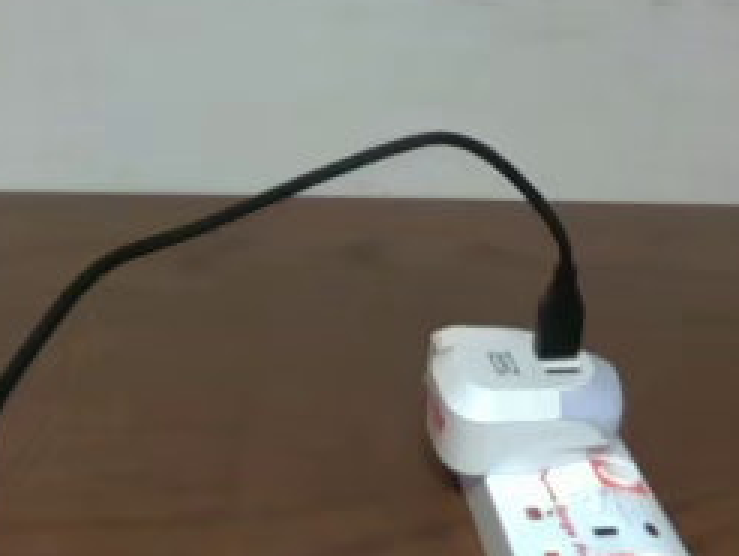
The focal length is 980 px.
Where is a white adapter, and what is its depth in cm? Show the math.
Pixel: (524, 413)
Endpoints: (428, 399), (620, 399)
Apparent size = 620 - 428 = 192 px
Physical size: about 7.0 cm
Distance from the camera = focal length * physical size / apparent size = 980 * 7.0 / 192 = 35.7 cm
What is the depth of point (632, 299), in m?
0.53
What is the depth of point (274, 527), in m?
0.36
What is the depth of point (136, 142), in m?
0.59
